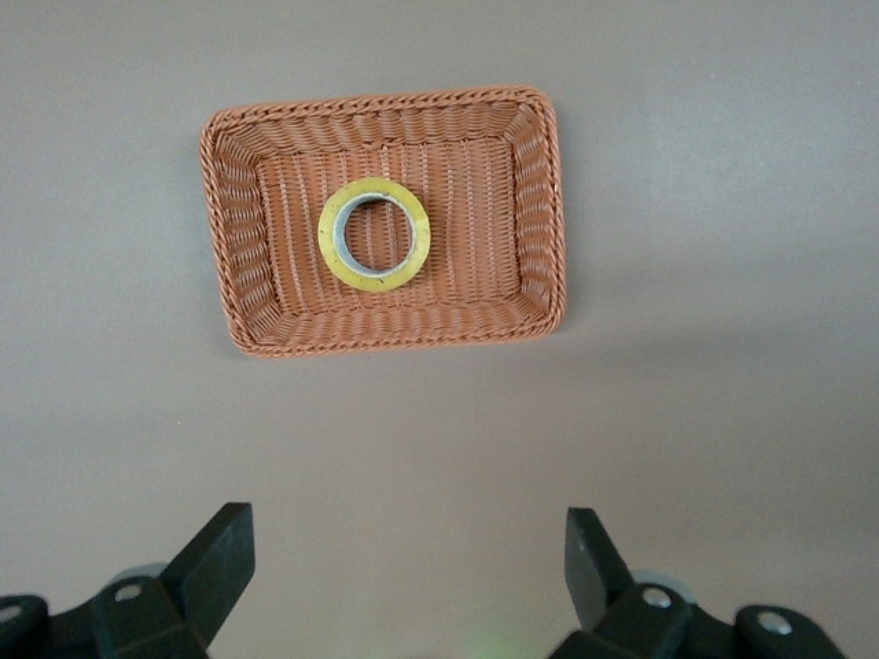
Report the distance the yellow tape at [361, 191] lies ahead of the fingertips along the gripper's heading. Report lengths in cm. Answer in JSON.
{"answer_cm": 37.2}
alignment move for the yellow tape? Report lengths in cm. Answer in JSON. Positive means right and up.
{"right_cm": -7.0, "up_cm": 17.1}
